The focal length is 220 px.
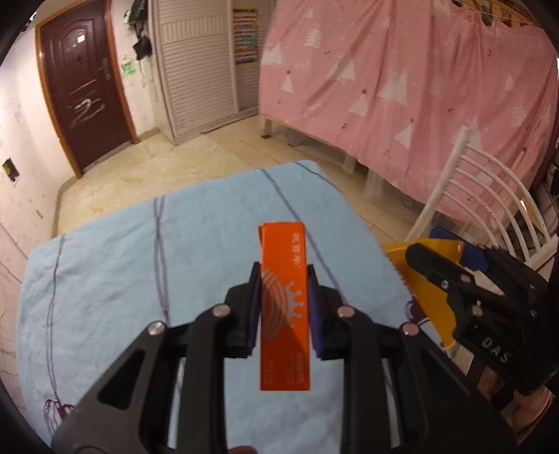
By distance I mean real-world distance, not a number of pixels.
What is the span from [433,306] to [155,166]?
2065mm

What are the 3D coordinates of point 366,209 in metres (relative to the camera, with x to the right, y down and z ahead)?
(0.542, -0.071, 1.325)

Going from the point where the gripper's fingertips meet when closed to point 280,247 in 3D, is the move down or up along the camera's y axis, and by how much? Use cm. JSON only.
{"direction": "up", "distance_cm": 2.1}

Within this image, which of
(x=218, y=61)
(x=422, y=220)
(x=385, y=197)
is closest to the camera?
(x=422, y=220)

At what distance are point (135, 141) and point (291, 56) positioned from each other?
1934 mm

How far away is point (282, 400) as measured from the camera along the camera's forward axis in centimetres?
12.5

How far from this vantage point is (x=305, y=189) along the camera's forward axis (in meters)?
0.29

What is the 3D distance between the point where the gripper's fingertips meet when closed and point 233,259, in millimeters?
102

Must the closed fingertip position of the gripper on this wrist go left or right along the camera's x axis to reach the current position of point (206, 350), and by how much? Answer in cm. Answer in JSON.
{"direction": "left", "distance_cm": 2.4}

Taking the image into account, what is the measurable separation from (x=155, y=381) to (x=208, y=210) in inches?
9.24

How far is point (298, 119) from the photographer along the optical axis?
1.49 metres

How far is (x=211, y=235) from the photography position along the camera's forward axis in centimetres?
23.8

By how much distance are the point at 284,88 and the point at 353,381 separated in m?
1.72

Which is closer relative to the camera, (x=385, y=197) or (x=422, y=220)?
(x=422, y=220)

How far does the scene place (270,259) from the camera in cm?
11.1

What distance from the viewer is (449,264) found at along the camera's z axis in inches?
4.00

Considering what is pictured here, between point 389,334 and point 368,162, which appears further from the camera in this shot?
point 368,162

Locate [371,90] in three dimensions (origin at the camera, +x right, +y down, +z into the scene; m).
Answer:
(0.530, -0.780, 1.039)

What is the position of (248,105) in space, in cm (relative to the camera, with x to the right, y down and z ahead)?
(-39.5, -132.1, 221.5)

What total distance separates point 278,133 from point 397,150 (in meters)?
1.19

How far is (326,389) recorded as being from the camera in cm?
13.2

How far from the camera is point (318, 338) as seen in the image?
0.07m

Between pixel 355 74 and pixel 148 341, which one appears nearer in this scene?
pixel 148 341

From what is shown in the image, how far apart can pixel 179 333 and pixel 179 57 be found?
209.6cm

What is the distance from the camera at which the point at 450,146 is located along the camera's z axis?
2.892 feet

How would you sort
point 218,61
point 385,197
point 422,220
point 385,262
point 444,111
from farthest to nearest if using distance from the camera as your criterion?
point 218,61 > point 385,197 > point 444,111 > point 422,220 > point 385,262

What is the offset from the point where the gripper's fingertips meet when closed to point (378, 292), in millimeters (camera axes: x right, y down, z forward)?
(97, 38, 63)
